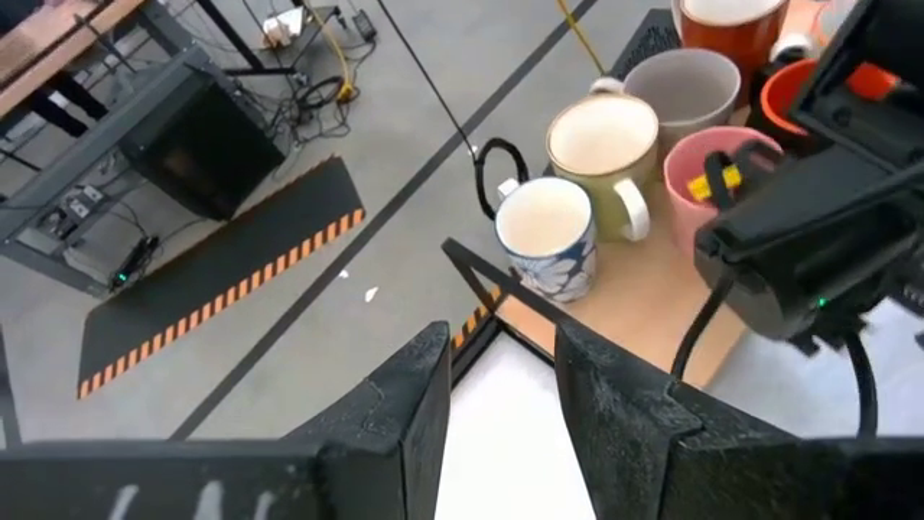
If the pink mug at pixel (719, 137) is struck on the side facing away from the blue-flowered mug at pixel (543, 221), which way does it get knocked from the camera's view, left or right?
Answer:
Left
If only the gripper can be moved, which way, left or right, should it go in the camera image to line up with the blue-flowered mug at pixel (543, 221)?
Answer:
Right
If a printer prints this photo starting from its bottom edge, which of the pink mug at pixel (719, 137) or the blue-flowered mug at pixel (543, 221) gets printed first?
Answer:
The blue-flowered mug
